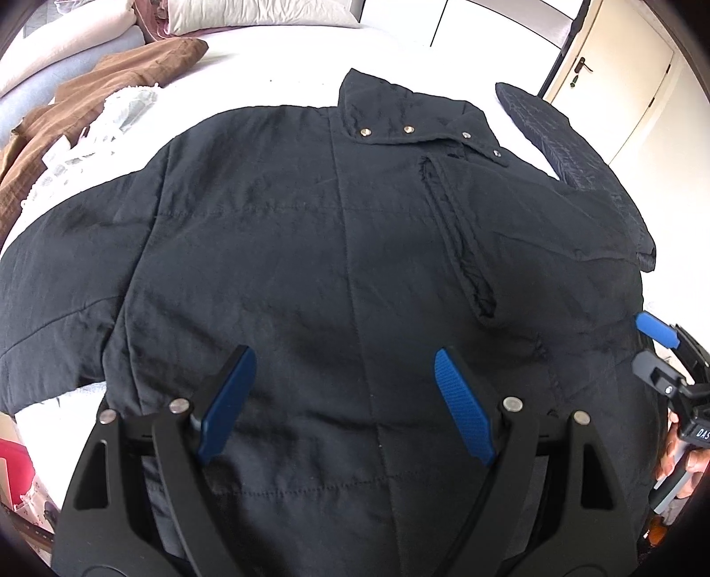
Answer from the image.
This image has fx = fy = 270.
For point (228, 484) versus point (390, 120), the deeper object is point (390, 120).
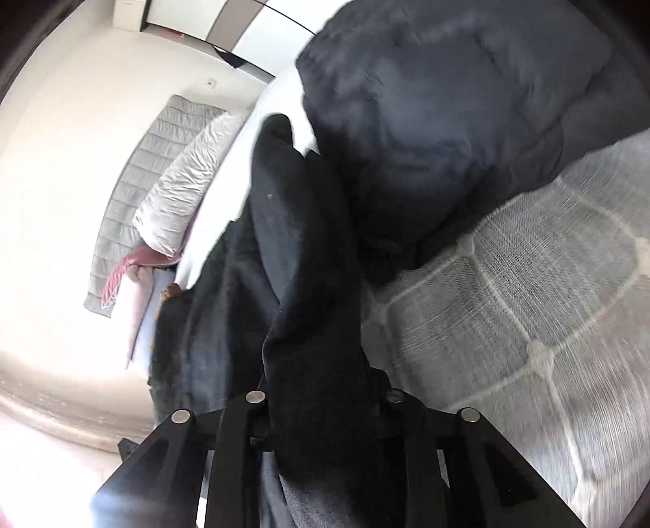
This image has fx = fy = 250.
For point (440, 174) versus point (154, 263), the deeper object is point (154, 263).
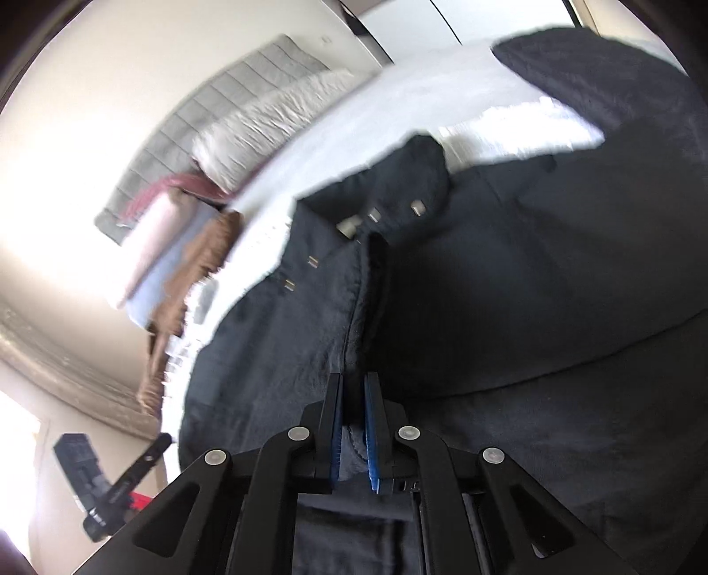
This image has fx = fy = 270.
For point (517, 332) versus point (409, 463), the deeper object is point (517, 332).
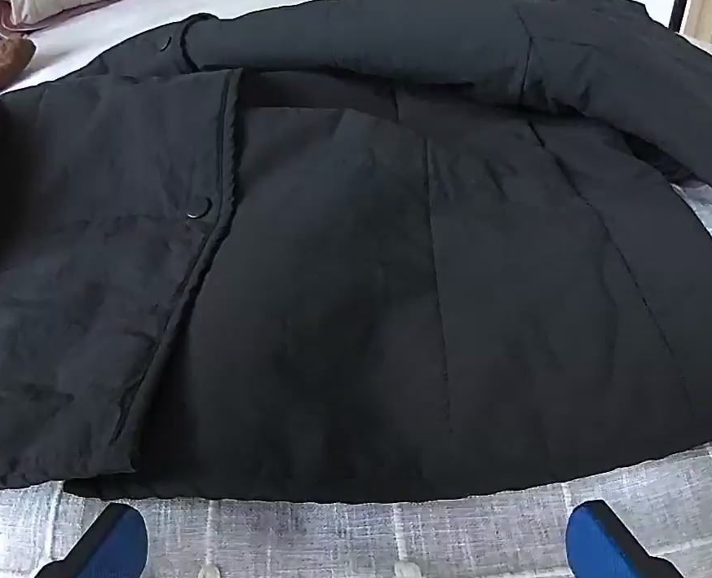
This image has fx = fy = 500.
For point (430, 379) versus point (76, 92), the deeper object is point (76, 92).
